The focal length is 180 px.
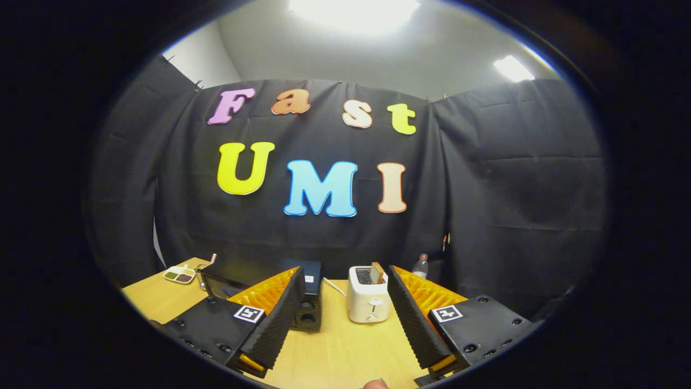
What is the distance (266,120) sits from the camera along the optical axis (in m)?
0.88

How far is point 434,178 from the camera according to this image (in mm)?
1017

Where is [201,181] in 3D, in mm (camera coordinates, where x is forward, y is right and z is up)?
(746, -861, 135)

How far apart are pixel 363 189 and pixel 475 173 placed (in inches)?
26.72

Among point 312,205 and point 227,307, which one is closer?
point 227,307

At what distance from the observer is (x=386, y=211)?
97.8 cm

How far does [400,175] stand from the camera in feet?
3.36

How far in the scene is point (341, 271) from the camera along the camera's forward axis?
89.4 centimetres

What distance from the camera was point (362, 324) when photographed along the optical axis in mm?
397

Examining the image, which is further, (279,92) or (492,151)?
(279,92)

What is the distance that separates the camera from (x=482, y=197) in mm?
769

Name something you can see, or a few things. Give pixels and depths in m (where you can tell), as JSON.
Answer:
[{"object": "white pop-up toaster", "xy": [368, 302], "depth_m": 0.415}, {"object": "small divided dish", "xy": [179, 275]}, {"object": "thin white stick", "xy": [335, 287], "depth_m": 0.628}, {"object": "wooden table", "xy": [345, 346]}, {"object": "black toaster oven", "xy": [305, 297]}, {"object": "clear bottle", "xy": [421, 266]}]

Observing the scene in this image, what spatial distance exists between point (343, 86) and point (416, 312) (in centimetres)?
140.4

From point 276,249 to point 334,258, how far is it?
12.13 inches

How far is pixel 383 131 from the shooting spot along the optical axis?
1.04m

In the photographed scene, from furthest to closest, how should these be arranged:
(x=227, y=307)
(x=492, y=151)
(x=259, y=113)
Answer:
(x=259, y=113) > (x=492, y=151) > (x=227, y=307)

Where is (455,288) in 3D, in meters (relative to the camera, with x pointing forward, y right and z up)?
(0.739, 0.583, -0.553)

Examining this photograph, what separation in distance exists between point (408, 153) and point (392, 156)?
130mm
